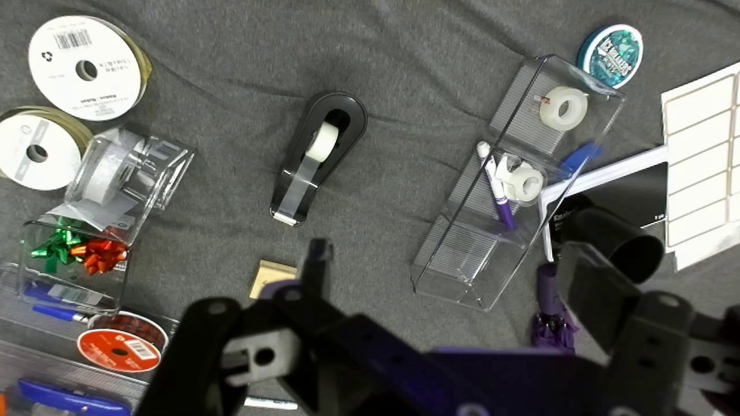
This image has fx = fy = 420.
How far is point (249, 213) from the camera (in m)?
0.549
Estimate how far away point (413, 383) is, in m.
0.076
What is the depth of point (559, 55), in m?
0.532
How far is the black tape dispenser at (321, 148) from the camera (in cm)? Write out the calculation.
True size ≈ 16.2 cm
Edge pixels: (287, 223), (347, 93)
Size in pixels = √((347 - 287)² + (223 - 93)²) = 143 px
Depth = focal length × true size / size in pixels = 420 × 16.2 / 143 = 47.6 cm
